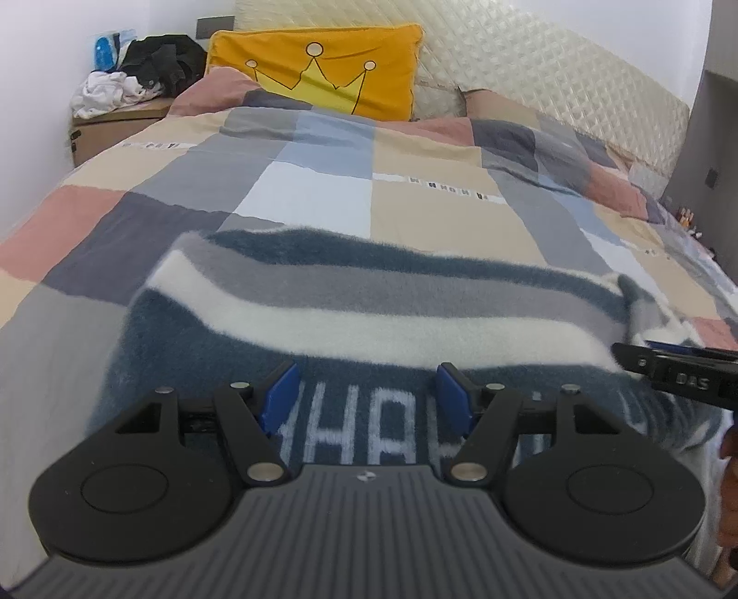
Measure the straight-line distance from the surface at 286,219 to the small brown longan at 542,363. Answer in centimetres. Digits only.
can't see any small brown longan
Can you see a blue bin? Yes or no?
no
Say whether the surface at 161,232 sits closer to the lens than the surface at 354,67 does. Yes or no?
yes
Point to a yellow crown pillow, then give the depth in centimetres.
318,68, 82.5 cm
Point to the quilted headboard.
554,79
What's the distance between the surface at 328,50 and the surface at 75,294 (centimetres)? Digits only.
90.8
